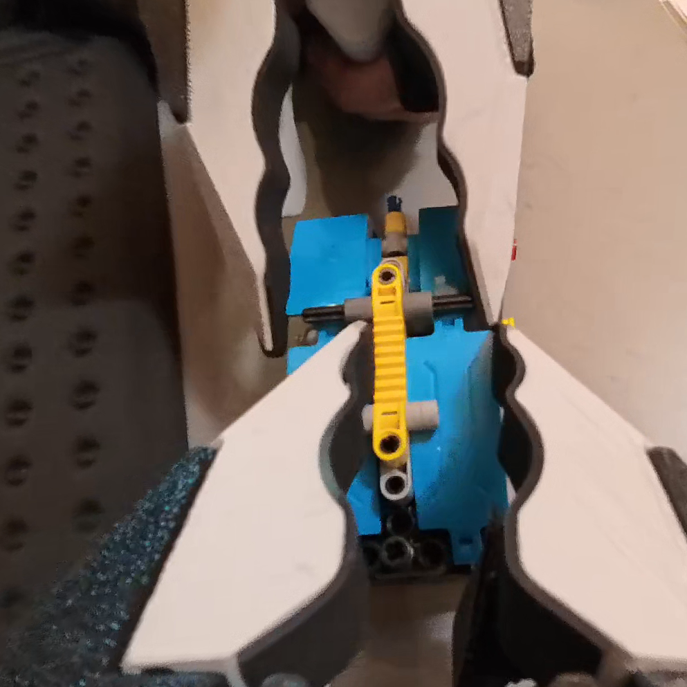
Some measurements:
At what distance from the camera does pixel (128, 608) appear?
Approx. 7.1 cm.
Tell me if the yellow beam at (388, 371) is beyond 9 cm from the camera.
Yes.
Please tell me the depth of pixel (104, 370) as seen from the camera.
Approx. 21.6 cm.
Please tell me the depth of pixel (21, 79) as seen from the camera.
Approx. 29.9 cm.
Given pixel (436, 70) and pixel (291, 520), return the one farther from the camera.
Pixel (436, 70).
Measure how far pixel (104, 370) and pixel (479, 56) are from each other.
Approx. 16.1 cm.
